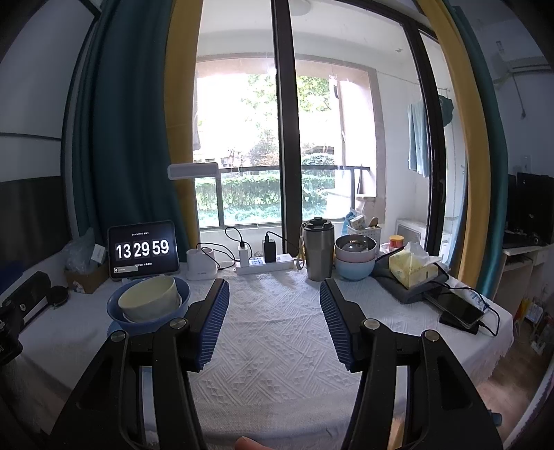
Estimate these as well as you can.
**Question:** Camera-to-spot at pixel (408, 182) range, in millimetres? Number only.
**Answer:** 2172

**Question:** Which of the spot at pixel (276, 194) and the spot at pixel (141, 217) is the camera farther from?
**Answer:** spot at pixel (276, 194)

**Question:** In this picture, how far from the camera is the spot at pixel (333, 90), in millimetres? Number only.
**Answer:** 1989

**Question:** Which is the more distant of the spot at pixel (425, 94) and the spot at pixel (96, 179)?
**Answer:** spot at pixel (425, 94)

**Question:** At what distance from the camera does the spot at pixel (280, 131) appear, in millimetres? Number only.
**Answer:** 741

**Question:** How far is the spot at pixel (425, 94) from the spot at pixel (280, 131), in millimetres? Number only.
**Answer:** 868

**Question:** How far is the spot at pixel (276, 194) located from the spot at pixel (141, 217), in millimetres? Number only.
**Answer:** 1692

